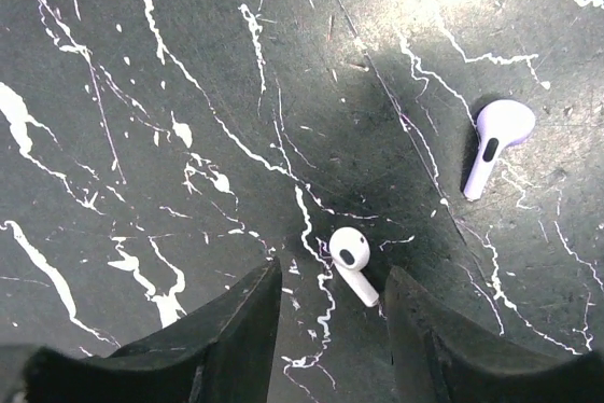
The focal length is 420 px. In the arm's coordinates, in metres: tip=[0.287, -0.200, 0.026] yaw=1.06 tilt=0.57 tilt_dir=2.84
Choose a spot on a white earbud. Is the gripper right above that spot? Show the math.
White earbud: pixel (350, 251)
Spot straight below the gripper: (334, 262)
Offset right in the picture ≈ 0.005 m
Offset up in the picture ≈ 0.005 m
Picture right, in the arm's axes = (cos(yaw), sin(yaw)) = (cos(1.06), sin(1.06)) = (0.489, 0.872)
Picture up, in the arm's axes = (-sin(yaw), cos(yaw)) = (-0.872, 0.489)
Move = offset right × picture right + offset up × picture up = 0.005 × (0.489, 0.872) + 0.005 × (-0.872, 0.489) = (-0.002, 0.007) m
Goal = tip + move = (0.287, -0.200) + (-0.002, 0.007) = (0.285, -0.193) m
Length of the move = √((-0.002)² + 0.007²) = 0.007 m
Lined up (within 0.02 m)? 0.007 < 0.02, so yes
